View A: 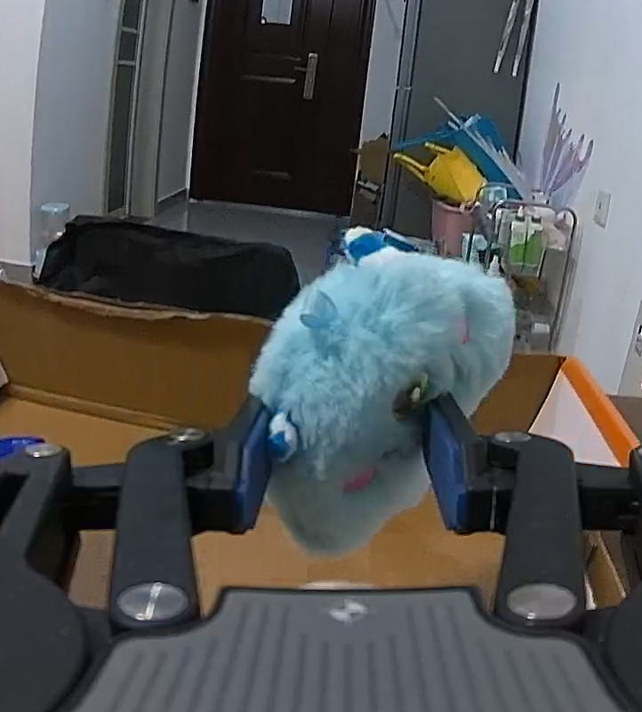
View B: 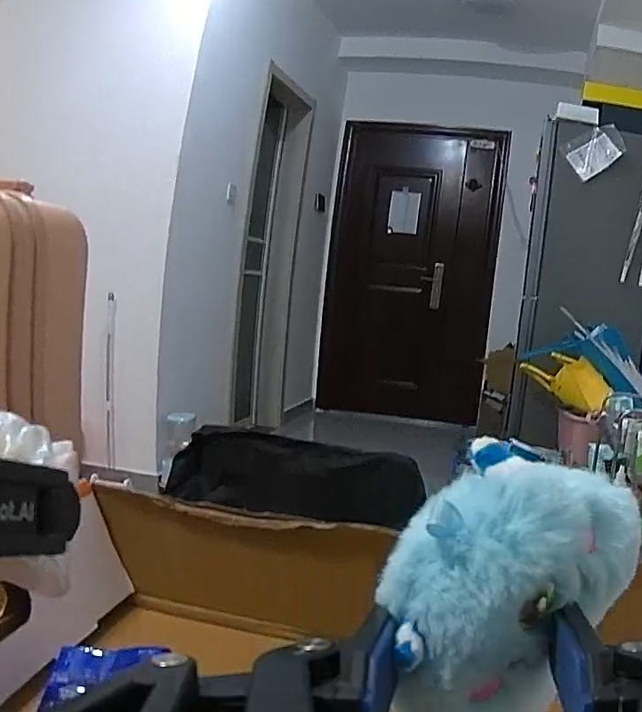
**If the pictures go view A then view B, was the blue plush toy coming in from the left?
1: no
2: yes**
2

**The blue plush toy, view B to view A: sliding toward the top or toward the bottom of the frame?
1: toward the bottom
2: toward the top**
2

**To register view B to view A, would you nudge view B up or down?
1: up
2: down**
1

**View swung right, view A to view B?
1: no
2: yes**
1

